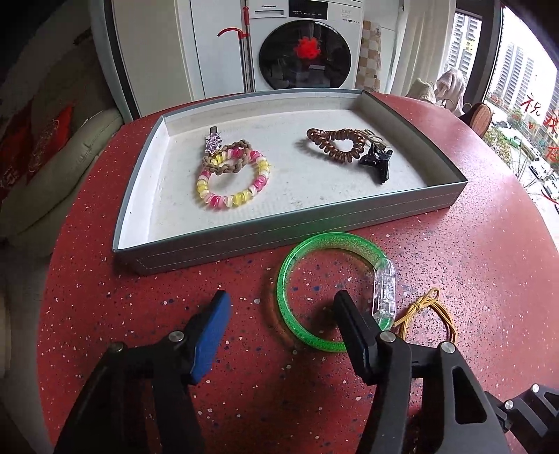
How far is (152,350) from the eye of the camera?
2.64 inches

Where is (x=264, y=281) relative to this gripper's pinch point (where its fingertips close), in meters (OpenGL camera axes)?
(-0.011, 0.007, -0.004)

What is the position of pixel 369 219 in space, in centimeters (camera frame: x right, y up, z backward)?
(6.3, 1.4, -14.6)

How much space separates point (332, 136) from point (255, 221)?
0.15 m

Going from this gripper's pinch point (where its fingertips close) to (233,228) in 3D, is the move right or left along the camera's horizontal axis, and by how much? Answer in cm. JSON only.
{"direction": "left", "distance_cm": 2.6}

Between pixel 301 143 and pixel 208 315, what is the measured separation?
0.19 meters

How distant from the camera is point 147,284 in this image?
133mm

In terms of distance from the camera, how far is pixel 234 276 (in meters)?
0.14

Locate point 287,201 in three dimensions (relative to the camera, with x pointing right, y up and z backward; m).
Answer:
(0.004, 0.029, -0.167)

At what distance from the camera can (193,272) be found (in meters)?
0.14

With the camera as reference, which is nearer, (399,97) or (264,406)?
(264,406)

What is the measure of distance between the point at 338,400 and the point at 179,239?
0.13m

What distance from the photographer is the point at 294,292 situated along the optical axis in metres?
0.13

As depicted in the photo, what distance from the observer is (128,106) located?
638mm

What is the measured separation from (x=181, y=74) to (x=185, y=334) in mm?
940

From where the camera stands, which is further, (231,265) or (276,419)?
(231,265)

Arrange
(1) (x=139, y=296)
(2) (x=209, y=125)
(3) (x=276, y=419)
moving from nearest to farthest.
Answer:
(3) (x=276, y=419)
(1) (x=139, y=296)
(2) (x=209, y=125)

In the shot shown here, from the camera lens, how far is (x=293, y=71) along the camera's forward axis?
88.8cm

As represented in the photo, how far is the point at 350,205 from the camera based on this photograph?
12.4 cm

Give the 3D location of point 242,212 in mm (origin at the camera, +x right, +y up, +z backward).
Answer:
(-30, 20, -161)

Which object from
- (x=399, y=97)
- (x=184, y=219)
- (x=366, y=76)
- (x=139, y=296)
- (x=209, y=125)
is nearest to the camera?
(x=139, y=296)

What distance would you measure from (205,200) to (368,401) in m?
0.18

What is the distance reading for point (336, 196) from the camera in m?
0.17

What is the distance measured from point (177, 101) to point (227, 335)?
959 mm

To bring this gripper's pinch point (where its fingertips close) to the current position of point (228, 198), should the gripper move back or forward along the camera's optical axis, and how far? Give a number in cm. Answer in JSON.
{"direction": "forward", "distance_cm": 3.0}

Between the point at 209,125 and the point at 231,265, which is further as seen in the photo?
the point at 209,125

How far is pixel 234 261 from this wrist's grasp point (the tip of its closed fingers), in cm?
3.9
